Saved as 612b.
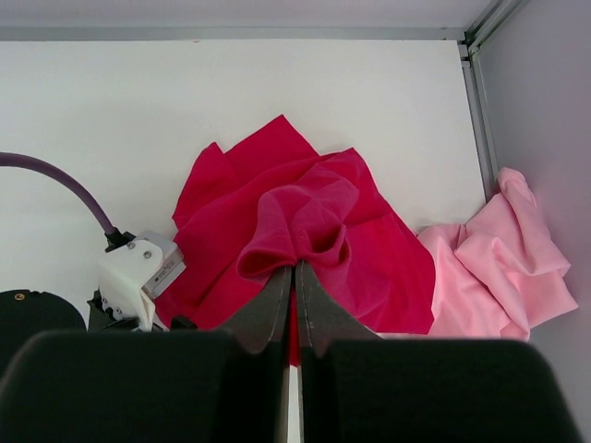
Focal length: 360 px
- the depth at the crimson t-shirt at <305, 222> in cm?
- Looks like 15.8 cm.
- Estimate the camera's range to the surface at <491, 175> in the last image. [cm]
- The camera is 54.7 cm from the surface at <491, 175> in the last image.
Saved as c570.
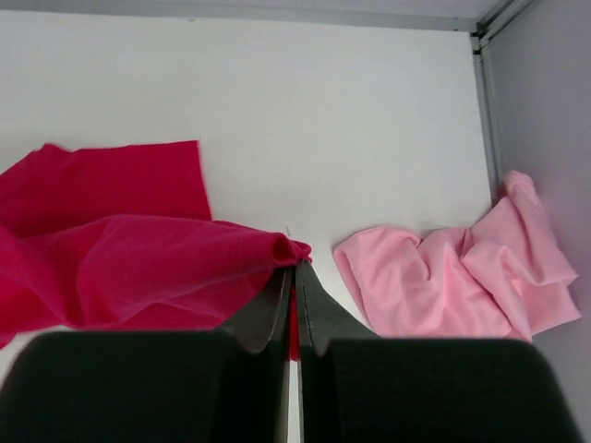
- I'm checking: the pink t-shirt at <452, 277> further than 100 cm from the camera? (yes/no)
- no
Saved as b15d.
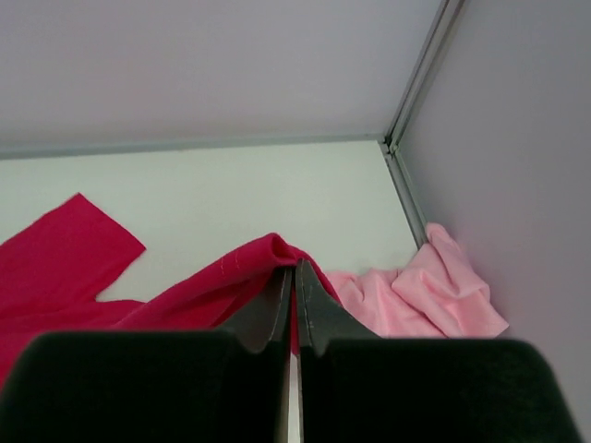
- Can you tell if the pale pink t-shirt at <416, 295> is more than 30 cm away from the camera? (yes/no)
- yes
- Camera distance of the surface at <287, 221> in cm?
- That's 62.5 cm.
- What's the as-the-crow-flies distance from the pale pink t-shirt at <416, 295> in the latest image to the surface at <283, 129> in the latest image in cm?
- Best guess: 41.5 cm.
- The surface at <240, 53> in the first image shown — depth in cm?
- Roughly 51.9 cm.
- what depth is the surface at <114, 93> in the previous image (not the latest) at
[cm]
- About 44.0 cm.
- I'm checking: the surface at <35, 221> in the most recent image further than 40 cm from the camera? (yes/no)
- yes
